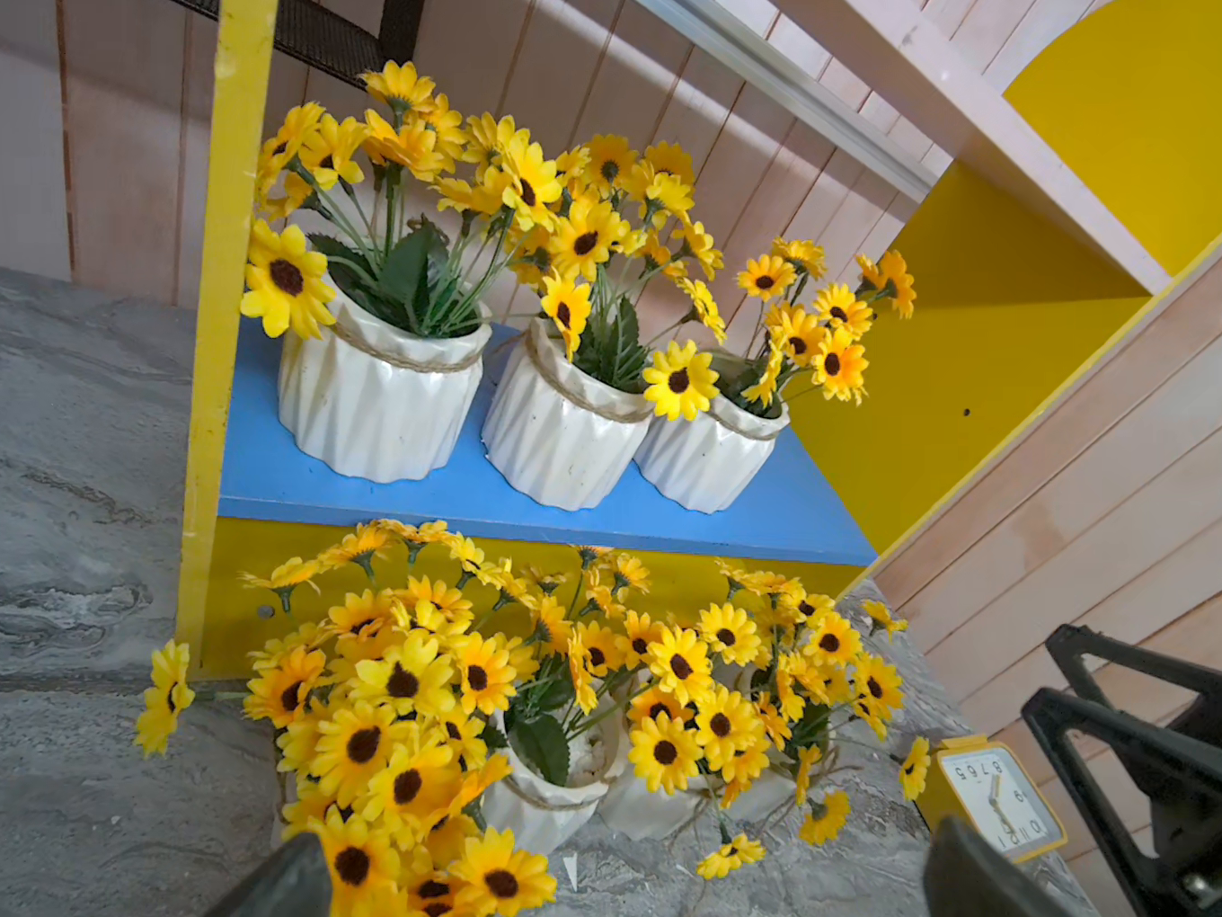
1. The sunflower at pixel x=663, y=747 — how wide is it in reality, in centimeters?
3.4 centimeters.
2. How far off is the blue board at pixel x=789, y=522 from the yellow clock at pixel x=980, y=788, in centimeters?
32.4 centimeters.
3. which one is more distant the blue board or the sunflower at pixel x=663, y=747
The blue board.
